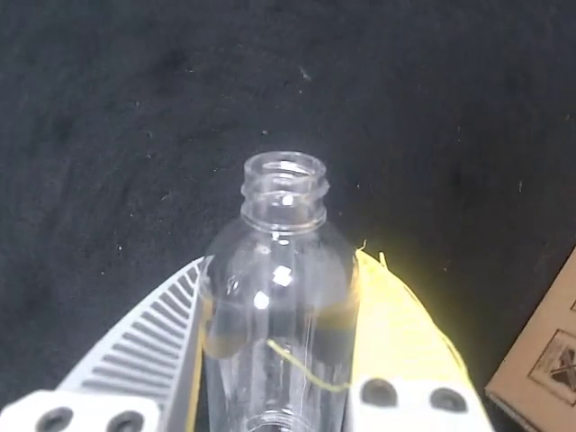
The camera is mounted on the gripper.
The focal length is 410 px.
How far from the camera would you say the point at column 73, row 288 is? I need it in inches.
=> 6.1 inches
Camera-to-point at column 340, row 170 range? I need it in inches.
=> 6.4 inches
Guess how far the point at column 32, row 368 is from the lens. I need it in inches.
=> 6.1 inches
Which of the two, the point at column 44, row 332 or the point at column 177, row 384, is further from the camera?
=> The point at column 44, row 332
Depth estimate for the point at column 90, row 157, please. I need it in inches.
=> 6.0 inches
Taking depth into account, what's the distance between the point at column 90, row 157 and the point at column 44, row 332? I need it in inches.
=> 2.7 inches
